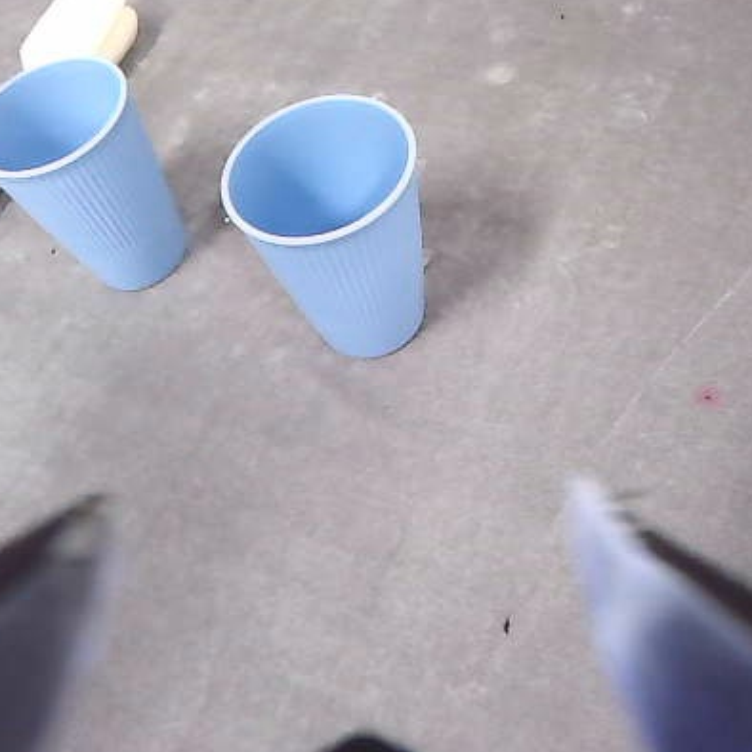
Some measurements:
Depth of the blue ribbed cup @ (x=58, y=136) from the viewer?
(a) 307 mm
(b) 680 mm
(c) 457 mm
(d) 1012 mm
(c) 457 mm
What lateral correction lines the TCP up with the blue ribbed cup @ (x=58, y=136)?
(a) 154 mm left
(b) 154 mm right
(a) 154 mm left
